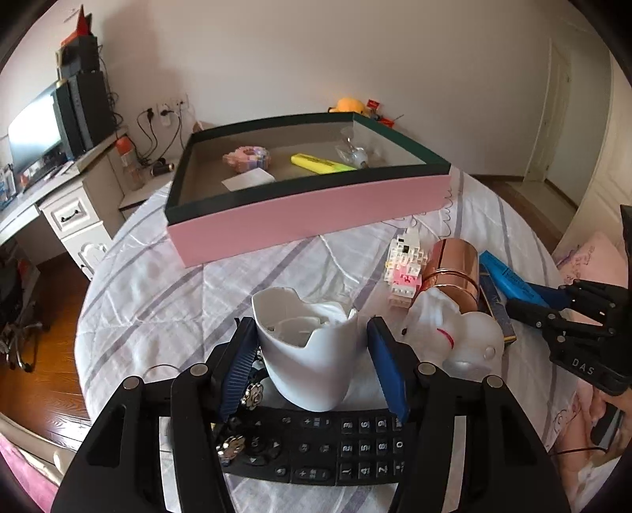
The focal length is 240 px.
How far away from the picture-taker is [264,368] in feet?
0.41

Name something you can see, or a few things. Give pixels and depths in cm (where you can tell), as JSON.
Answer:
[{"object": "black remote", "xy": [336, 446], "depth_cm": 9.1}, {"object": "pink block ring", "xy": [246, 156]}, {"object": "clear bulb", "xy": [356, 152]}, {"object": "white cut-out cup", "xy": [307, 355], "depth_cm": 9.4}, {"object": "yellow highlighter", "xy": [320, 164], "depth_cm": 28.3}, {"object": "block toy", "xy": [405, 264], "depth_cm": 14.9}]

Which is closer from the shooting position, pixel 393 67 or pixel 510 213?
pixel 510 213

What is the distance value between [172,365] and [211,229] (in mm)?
104

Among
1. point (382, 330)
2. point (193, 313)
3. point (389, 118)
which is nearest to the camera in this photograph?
point (382, 330)

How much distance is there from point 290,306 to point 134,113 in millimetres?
1359

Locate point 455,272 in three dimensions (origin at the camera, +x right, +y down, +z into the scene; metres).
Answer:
(0.093, 0.009, 0.135)

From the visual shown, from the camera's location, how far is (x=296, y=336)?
0.353 feet

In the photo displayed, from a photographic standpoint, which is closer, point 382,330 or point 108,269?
point 382,330

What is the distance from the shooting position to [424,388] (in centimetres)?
6.5

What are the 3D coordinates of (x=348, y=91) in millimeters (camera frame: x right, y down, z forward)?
(211, -932, 1104)

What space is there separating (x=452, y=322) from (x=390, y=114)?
1.54 metres

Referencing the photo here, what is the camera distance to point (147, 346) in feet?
0.44

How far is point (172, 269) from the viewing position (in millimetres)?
186

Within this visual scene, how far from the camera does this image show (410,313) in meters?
0.13

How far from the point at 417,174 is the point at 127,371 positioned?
29.1 cm

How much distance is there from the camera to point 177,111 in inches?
36.05

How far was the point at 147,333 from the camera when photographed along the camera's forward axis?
0.14 m
